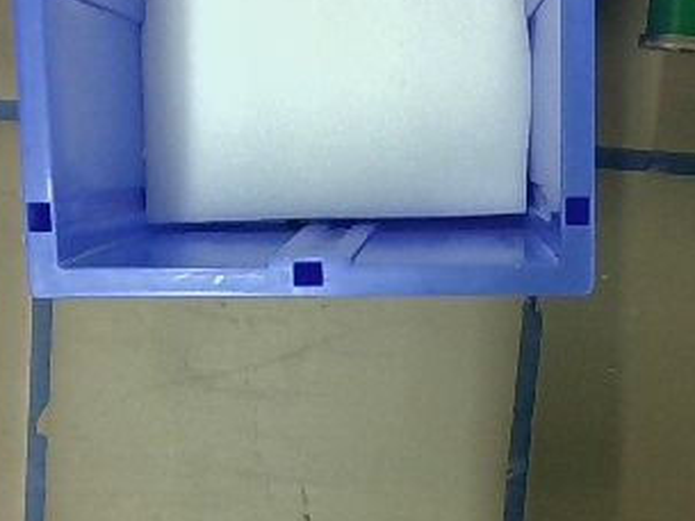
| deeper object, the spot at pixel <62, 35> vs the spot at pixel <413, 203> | The spot at pixel <413, 203> |
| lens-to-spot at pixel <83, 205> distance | 16.3 in |
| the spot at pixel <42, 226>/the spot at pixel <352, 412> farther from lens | The spot at pixel <352, 412> |
